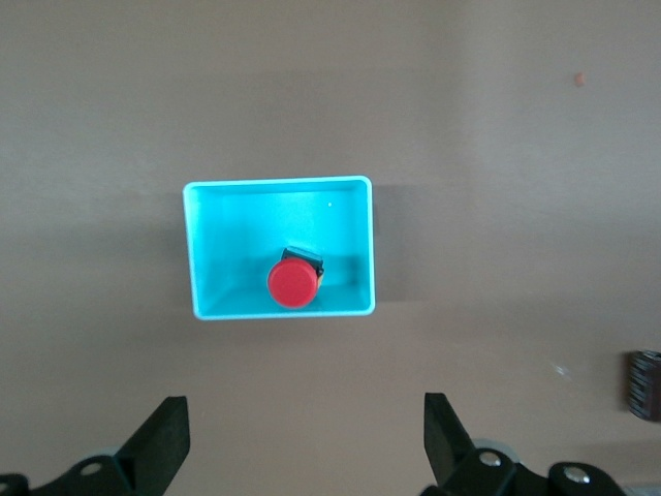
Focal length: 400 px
Which sits in front relative to the camera, point (115, 460) or point (144, 295)? Answer in a sentence.
Answer:
In this photo, of point (115, 460) and point (144, 295), the one closer to the camera is point (115, 460).
What's the z-distance of point (189, 121) from the camera? [centimeters] Tell me briefly.
Answer:
Point (189, 121) has a depth from the camera of 36.4 cm.
Could you tell me how far apart point (115, 460) and point (103, 377) really are? [centimeters] Tell me briefly.
Answer:
The estimated distance from point (103, 377) to point (115, 460) is 34.4 cm.
Estimate the camera's range to point (103, 377). [centimeters] Answer in a sentence.
Answer:
Seen from the camera, point (103, 377) lies at a depth of 39.9 cm.
